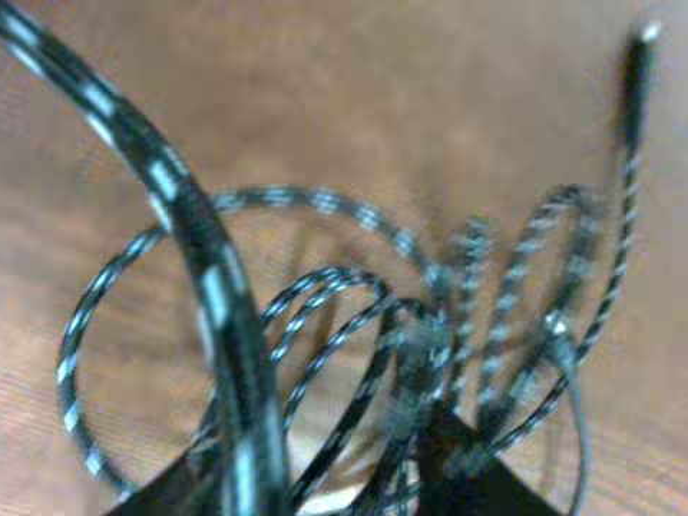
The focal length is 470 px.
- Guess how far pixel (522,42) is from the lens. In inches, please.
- 7.2 in
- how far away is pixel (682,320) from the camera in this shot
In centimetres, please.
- 22.4 cm
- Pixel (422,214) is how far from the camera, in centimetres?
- 17.2 cm
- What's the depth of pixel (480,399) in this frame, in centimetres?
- 18.5 cm
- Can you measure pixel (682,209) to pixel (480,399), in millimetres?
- 140 mm
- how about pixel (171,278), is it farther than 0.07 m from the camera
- yes
